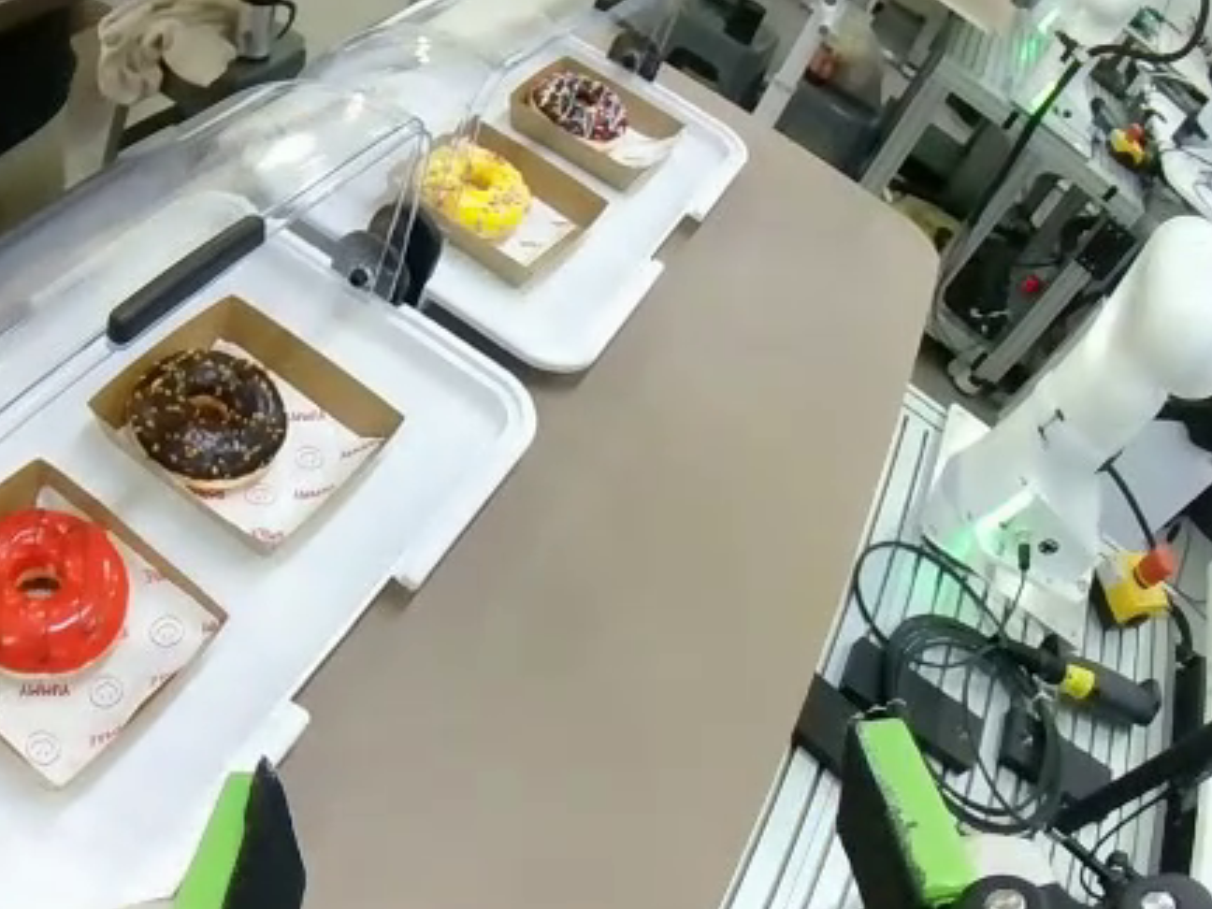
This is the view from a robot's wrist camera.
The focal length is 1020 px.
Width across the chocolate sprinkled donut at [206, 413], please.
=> 3.5 inches
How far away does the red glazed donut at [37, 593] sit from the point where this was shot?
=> 19.3 inches
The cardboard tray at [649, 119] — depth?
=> 37.6 inches
